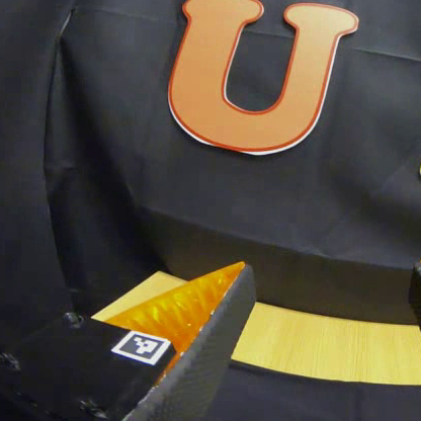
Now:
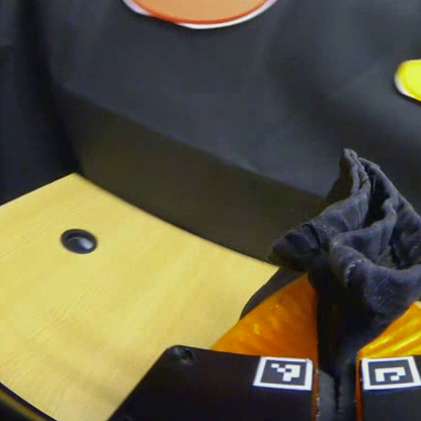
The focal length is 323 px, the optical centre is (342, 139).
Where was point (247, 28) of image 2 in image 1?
[298, 148]
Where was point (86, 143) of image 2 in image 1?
[169, 247]
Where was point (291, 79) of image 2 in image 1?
[342, 184]
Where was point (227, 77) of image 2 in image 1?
[290, 188]
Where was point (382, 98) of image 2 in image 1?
[412, 188]
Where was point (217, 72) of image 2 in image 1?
[281, 185]
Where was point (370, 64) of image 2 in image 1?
[399, 163]
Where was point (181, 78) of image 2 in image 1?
[252, 193]
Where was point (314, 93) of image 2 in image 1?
[361, 192]
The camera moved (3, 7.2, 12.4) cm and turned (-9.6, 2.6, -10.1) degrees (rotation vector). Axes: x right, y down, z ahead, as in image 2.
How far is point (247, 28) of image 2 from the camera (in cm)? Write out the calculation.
Match in image 1: (298, 148)
Lens distortion: too large to triangulate
Depth by eye: about 35.3 cm
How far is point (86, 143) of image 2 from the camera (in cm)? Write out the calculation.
Match in image 1: (169, 247)
Lens distortion: too large to triangulate
Depth by eye: about 39.0 cm
